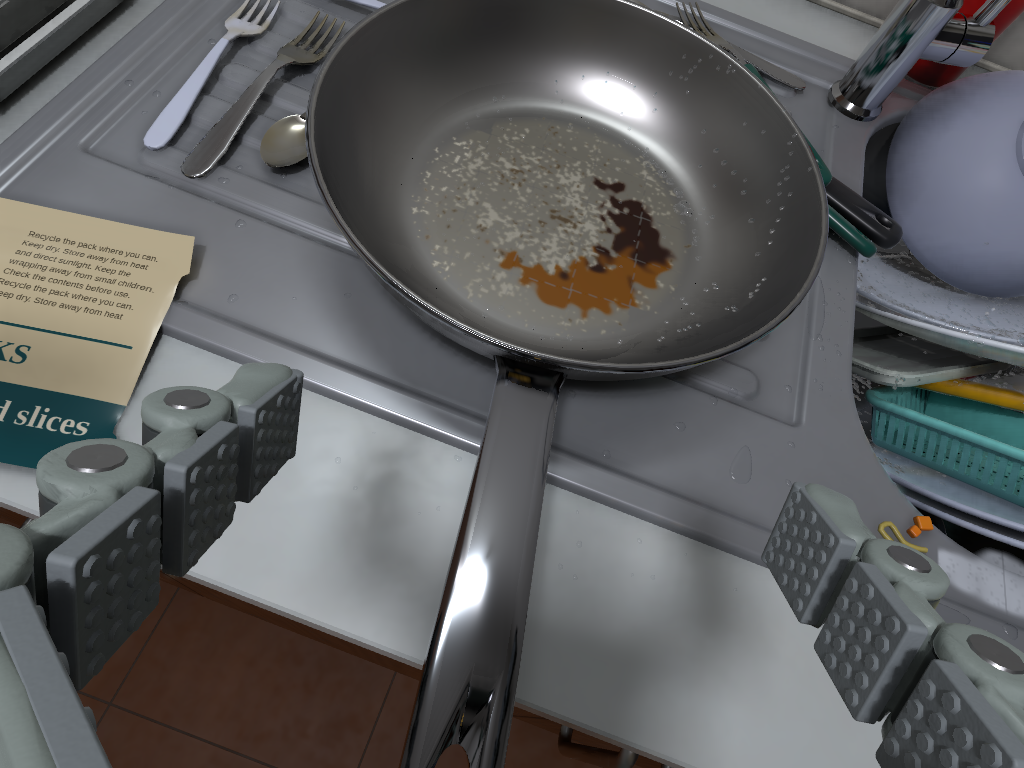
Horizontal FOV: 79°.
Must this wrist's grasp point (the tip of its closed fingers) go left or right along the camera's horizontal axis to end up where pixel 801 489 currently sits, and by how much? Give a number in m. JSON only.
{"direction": "right", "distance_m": 0.059}

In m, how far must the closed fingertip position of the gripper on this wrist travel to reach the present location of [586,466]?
0.152

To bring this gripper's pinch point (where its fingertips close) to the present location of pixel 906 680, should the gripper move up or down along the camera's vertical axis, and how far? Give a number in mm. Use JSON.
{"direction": "down", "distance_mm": 31}

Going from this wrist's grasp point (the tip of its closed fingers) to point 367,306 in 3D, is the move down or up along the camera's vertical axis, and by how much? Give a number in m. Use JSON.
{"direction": "up", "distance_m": 0.060}

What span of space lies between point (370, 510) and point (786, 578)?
18.2 cm

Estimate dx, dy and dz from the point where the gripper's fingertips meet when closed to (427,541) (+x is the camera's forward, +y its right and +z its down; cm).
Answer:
(12.3, -4.4, 4.9)

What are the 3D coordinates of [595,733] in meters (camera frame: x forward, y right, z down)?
(0.254, 0.034, 0.143)

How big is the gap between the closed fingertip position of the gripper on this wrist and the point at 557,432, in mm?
158

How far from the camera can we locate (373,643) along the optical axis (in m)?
0.249

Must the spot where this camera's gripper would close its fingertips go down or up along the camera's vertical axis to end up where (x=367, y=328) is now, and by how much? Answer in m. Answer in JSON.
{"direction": "up", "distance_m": 0.048}

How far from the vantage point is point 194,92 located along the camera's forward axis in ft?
1.176

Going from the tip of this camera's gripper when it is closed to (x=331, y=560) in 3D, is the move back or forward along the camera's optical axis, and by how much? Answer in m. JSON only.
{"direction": "forward", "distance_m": 0.112}

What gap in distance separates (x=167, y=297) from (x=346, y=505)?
0.439 feet

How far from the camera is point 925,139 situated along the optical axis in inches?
17.92

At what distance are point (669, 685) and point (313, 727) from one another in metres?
0.910

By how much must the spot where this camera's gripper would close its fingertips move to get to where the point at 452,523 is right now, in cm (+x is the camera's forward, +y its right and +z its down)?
(12.8, -3.3, 4.3)

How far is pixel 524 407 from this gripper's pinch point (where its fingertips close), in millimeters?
97

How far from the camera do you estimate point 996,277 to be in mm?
456

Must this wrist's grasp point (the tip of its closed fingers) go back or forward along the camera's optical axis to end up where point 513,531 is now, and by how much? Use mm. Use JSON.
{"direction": "forward", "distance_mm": 66}

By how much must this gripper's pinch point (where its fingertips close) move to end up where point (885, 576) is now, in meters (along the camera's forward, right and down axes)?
(-0.032, 0.063, 0.017)
